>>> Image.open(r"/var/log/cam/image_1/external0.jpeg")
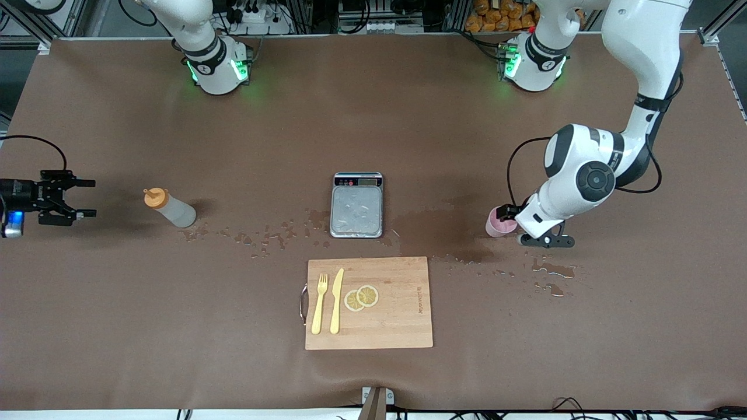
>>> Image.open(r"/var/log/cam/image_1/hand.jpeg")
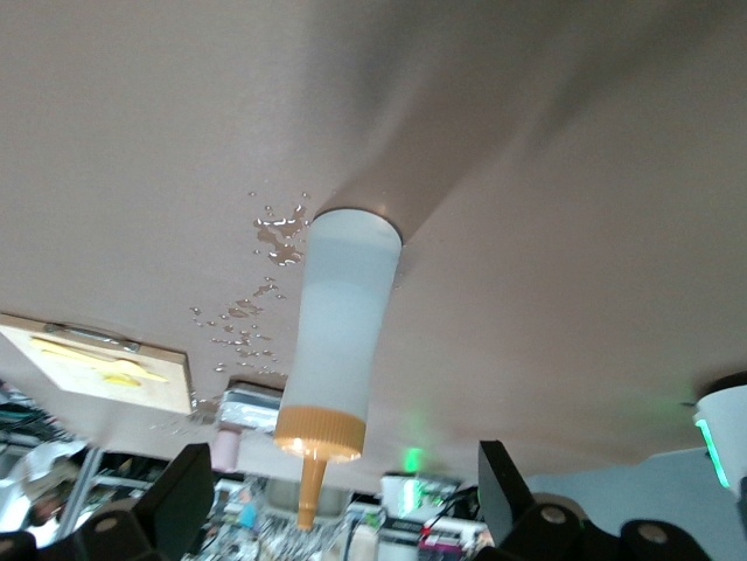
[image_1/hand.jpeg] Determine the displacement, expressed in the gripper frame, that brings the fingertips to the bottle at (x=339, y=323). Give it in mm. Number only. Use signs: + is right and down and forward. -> (-10, -21, 120)
